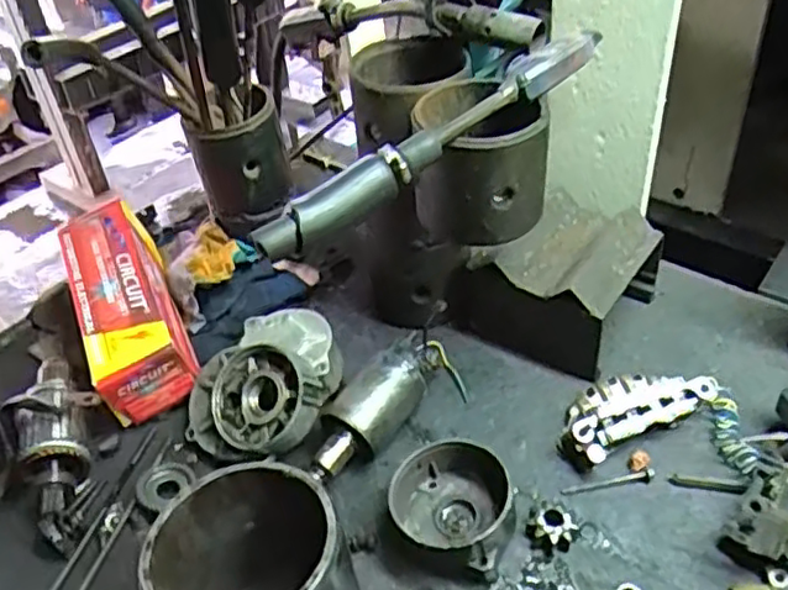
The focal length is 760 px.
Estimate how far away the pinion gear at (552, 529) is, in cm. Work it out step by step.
Edge pixels: (525, 529), (579, 529)
Actual size ≈ 3.6 cm
Apparent size = 579 - 525 = 54 px
Distance = focal length * actual size / apparent size = 760 * 3.6 / 54 = 50.7 cm
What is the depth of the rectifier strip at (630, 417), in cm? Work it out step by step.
Edge pixels: (564, 456), (710, 376)
Actual size ≈ 12.5 cm
Apparent size = sqrt((710 - 564)^2 + (456 - 376)^2) = 166 px
Distance = focal length * actual size / apparent size = 760 * 12.5 / 166 = 57.2 cm
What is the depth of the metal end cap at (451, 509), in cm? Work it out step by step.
Edge pixels: (456, 438), (456, 574)
Actual size ≈ 9.2 cm
Apparent size = 574 - 438 = 136 px
Distance = focal length * actual size / apparent size = 760 * 9.2 / 136 = 51.4 cm
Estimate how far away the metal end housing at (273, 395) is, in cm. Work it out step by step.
Edge pixels: (194, 385), (340, 385)
Actual size ≈ 11.5 cm
Apparent size = 340 - 194 = 146 px
Distance = focal length * actual size / apparent size = 760 * 11.5 / 146 = 59.9 cm
